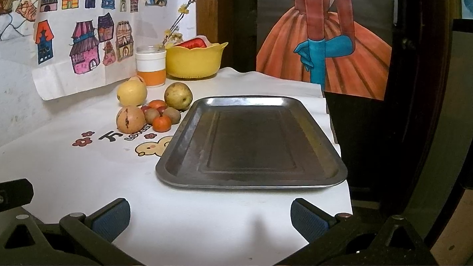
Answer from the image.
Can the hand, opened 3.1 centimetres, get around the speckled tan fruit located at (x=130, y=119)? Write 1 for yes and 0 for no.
0
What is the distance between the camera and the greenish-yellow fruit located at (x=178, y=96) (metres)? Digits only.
0.434
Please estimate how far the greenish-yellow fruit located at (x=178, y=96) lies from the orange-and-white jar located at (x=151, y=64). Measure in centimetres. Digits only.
22.6
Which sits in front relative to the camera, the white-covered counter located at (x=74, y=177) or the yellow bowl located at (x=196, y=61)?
white-covered counter
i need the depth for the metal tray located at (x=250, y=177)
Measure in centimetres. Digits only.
25.7
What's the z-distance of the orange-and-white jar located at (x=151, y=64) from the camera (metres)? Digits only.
0.603
